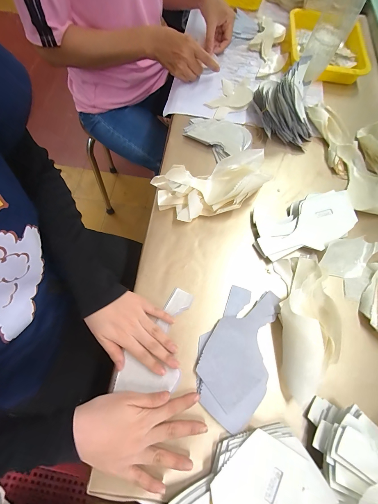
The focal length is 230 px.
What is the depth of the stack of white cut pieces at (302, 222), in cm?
43.2
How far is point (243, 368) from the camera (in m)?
0.34
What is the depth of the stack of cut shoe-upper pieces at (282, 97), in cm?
50.2
